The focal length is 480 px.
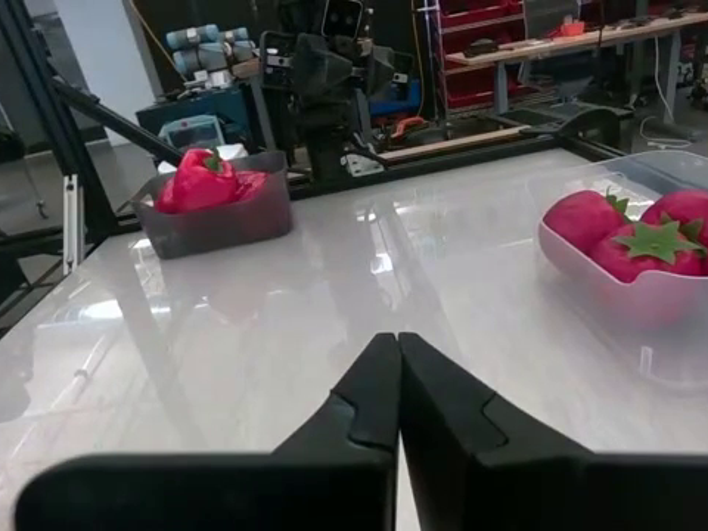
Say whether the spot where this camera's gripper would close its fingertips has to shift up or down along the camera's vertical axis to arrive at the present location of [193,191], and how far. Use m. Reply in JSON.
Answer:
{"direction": "up", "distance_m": 0.107}

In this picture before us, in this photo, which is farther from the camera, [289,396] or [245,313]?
[245,313]

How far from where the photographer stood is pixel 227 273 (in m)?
0.542

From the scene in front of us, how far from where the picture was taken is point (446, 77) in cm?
371.1

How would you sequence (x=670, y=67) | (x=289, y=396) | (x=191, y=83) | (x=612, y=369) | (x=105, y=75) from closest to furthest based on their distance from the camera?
(x=612, y=369), (x=289, y=396), (x=191, y=83), (x=670, y=67), (x=105, y=75)

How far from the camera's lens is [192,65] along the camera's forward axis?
2.750 metres

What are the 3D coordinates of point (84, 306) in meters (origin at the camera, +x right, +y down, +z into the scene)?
(-0.301, 0.045, 0.533)

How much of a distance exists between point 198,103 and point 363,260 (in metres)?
2.326

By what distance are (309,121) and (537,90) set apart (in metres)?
3.711

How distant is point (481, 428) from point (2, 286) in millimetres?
3416

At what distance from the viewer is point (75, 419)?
1.158ft

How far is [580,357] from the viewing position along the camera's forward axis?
0.317m

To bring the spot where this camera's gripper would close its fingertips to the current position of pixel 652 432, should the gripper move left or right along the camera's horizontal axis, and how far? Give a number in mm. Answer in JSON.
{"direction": "right", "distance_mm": 150}

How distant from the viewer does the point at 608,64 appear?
12.144 feet

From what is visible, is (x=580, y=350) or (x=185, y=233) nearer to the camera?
(x=580, y=350)

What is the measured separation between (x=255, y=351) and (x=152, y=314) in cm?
15.3

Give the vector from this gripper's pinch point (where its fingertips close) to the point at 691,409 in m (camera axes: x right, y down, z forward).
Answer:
(0.178, 0.061, 0.155)

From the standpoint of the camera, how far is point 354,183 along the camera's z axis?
738mm

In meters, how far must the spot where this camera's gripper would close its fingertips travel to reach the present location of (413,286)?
0.334

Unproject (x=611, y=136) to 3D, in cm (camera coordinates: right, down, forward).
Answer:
(39.2, -19.6, 72.4)

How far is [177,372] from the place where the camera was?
386mm

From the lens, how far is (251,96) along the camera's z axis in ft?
8.132

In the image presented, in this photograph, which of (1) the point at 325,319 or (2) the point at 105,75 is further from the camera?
(2) the point at 105,75

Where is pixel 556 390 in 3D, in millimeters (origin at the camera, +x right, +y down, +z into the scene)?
(126, 77, 295)

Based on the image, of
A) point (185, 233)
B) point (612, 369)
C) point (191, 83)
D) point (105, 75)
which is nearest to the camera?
point (612, 369)

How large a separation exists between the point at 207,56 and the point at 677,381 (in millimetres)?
2921

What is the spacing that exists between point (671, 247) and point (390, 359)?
0.287m
